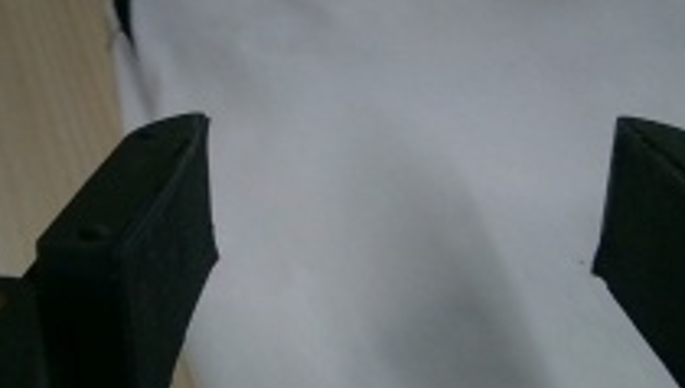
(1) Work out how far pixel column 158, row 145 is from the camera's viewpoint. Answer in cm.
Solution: I'd estimate 8.9 cm.
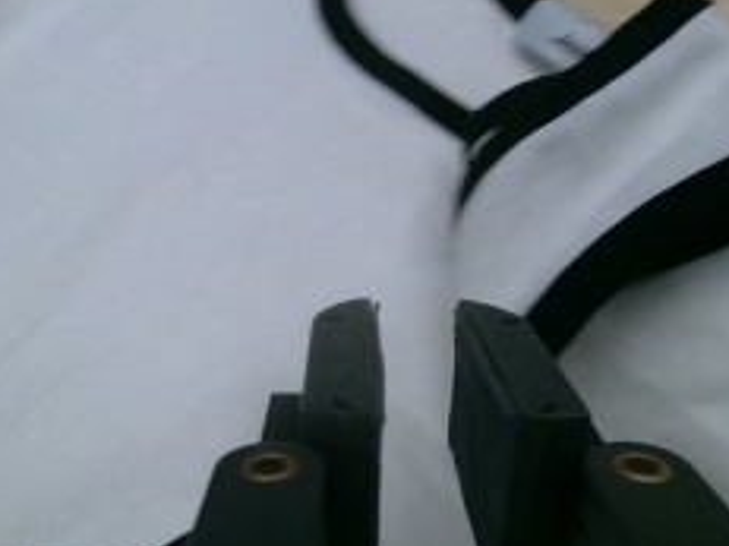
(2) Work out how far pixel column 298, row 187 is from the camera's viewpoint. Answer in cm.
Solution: I'd estimate 17.0 cm.
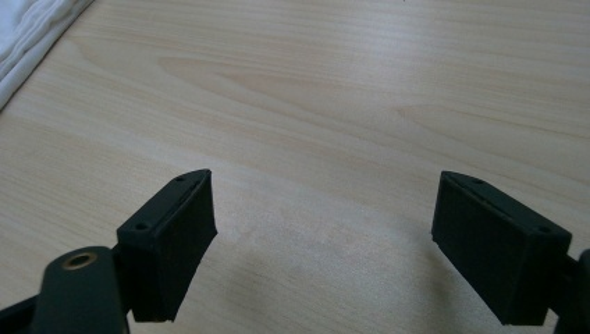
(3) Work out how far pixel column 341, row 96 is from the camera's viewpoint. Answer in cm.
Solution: I'd estimate 15.4 cm.
